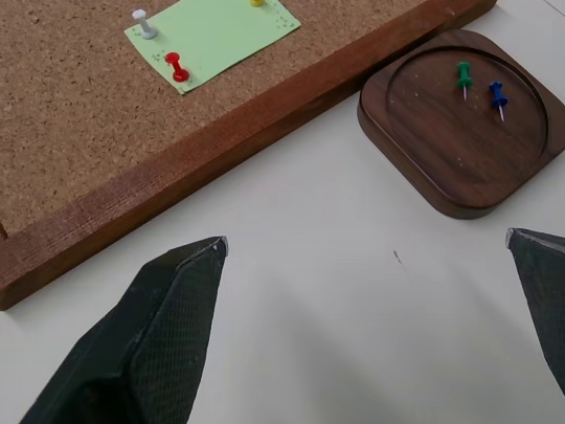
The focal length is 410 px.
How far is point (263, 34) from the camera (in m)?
0.211
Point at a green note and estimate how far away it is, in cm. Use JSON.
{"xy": [212, 27], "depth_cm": 21.1}
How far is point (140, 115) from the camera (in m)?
0.187
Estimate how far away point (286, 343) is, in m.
0.165
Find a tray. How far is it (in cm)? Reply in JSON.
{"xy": [467, 119], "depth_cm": 20.2}
